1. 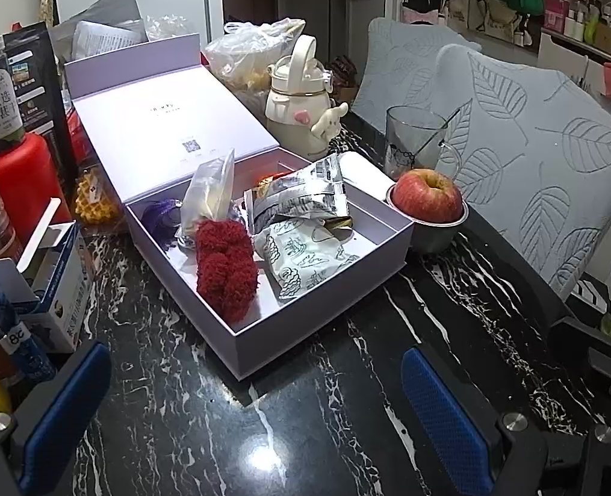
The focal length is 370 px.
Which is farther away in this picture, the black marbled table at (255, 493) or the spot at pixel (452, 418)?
The black marbled table at (255, 493)
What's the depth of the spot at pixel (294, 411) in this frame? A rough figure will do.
10in
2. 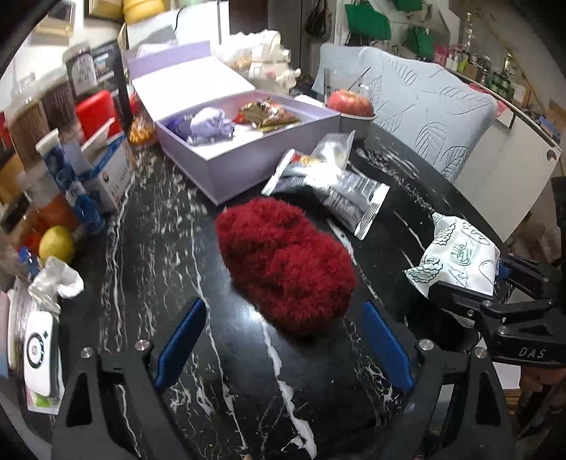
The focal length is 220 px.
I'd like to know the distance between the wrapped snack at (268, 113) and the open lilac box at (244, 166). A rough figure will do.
6in
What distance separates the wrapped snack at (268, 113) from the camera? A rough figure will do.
12in
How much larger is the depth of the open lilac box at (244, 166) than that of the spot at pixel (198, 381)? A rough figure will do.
4in
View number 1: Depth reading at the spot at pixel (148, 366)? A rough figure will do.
11in
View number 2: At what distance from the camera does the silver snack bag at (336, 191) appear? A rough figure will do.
8in
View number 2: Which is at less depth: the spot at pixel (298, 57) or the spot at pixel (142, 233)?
The spot at pixel (142, 233)
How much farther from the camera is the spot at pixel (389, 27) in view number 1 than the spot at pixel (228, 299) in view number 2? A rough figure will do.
31in
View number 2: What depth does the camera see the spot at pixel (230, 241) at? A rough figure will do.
5in
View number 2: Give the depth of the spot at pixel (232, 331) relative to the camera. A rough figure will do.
6in
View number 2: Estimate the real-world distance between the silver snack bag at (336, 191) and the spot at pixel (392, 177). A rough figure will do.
5in
